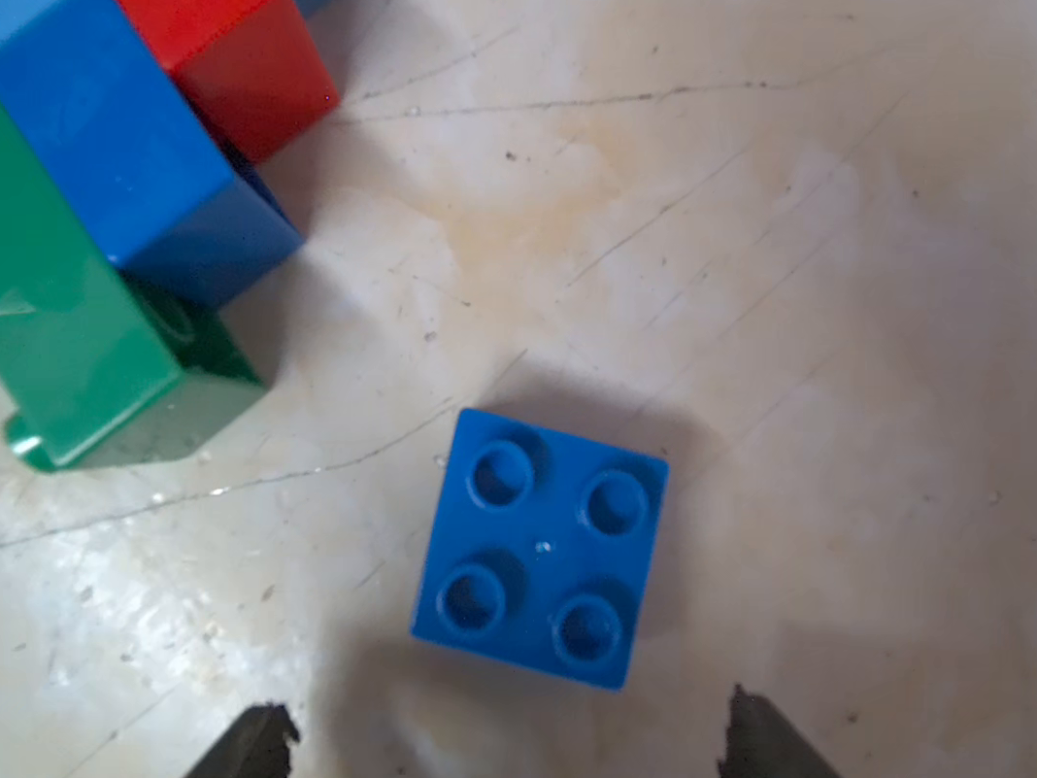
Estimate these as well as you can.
Suppose the image is a map with north at the bottom. Is the small blue brick at <547, 517> north of the green brick at <100, 355>?
yes
In a y-up frame laid over the photo, is the y component of the offset vector from the small blue brick at <547, 517> toward the green brick at <100, 355> positive or negative?
positive
Tap the green brick at <100, 355> on its side nearest the small blue brick at <547, 517>. Does it scoot left or right as the camera sees it?
left
Going straight to the green brick at <100, 355> from the small blue brick at <547, 517>, does the wrist move toward the image's left or right side?
left
